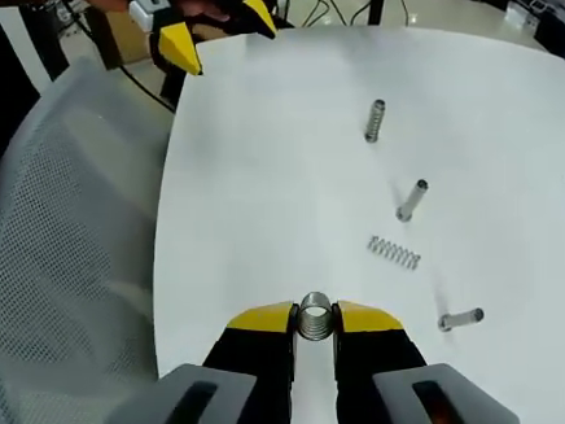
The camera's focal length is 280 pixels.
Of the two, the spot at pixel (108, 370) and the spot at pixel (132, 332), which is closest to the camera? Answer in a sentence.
The spot at pixel (108, 370) is closest.

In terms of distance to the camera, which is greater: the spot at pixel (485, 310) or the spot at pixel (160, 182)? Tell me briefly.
Looks like the spot at pixel (160, 182).

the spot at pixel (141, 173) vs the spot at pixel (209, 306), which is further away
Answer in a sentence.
My answer is the spot at pixel (141, 173).

